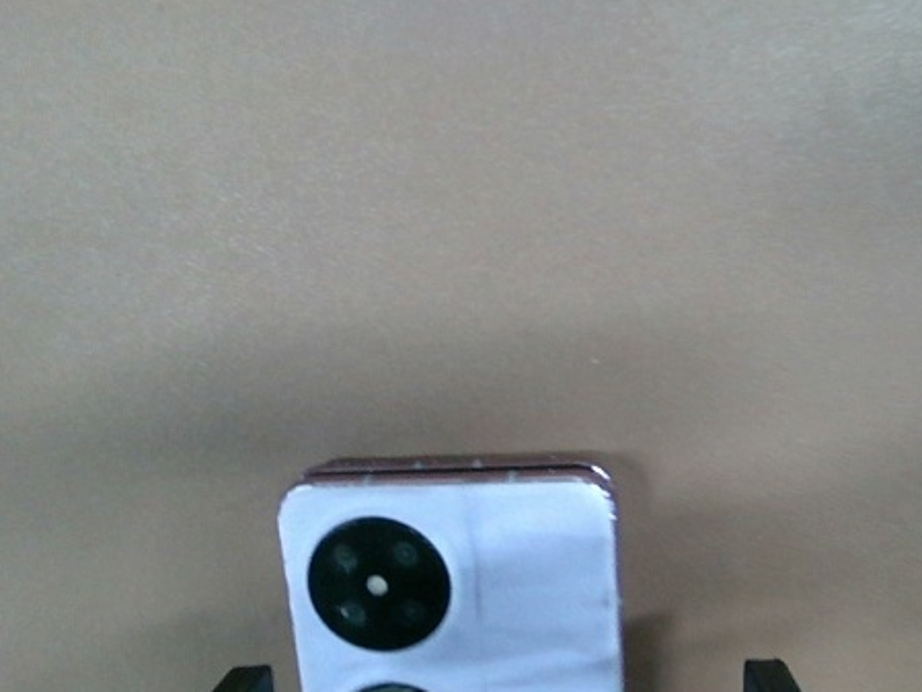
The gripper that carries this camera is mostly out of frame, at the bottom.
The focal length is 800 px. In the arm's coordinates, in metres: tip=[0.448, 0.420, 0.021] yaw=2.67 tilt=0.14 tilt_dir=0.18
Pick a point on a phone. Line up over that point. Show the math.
Phone: at (458, 643)
Spot straight below the gripper: (515, 662)
Offset right in the image ≈ -0.013 m
Offset up in the image ≈ 0.005 m
Image right, in the arm's axes = (cos(yaw), sin(yaw)) = (cos(2.67), sin(2.67)) = (-0.891, 0.454)
Image up, in the arm's axes = (-sin(yaw), cos(yaw)) = (-0.454, -0.891)
Move = offset right × image right + offset up × image up = -0.013 × (-0.891, 0.454) + 0.005 × (-0.454, -0.891) = (0.009, -0.010) m
New position = tip + move = (0.448, 0.420) + (0.009, -0.010) = (0.457, 0.410) m
Length of the move = √(0.009² + (-0.010)²) = 0.013 m
Lined up to begin with (within 0.02 m)? 0.013 < 0.02, so yes
